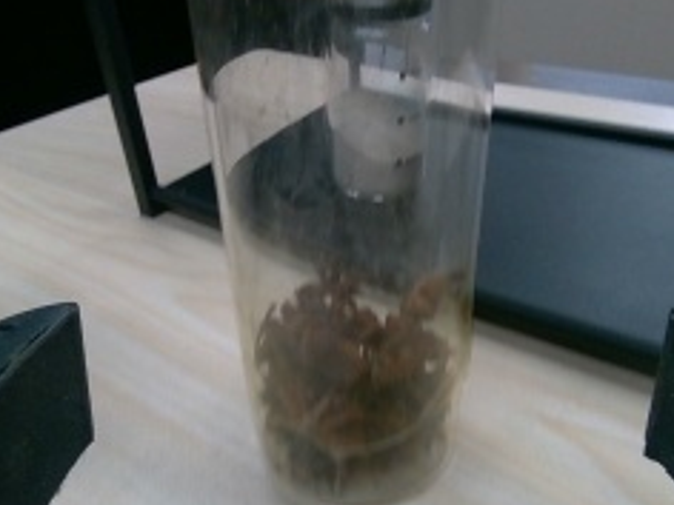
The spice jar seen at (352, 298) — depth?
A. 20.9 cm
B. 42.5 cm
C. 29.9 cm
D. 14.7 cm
D.
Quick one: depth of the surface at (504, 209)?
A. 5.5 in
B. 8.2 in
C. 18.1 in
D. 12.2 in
D.
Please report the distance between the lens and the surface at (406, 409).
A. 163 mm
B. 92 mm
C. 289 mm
A.
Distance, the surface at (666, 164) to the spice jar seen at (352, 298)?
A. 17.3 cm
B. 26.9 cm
B.
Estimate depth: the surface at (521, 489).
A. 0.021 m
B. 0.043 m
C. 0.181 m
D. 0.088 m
C.
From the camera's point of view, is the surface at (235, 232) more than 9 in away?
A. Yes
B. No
B.
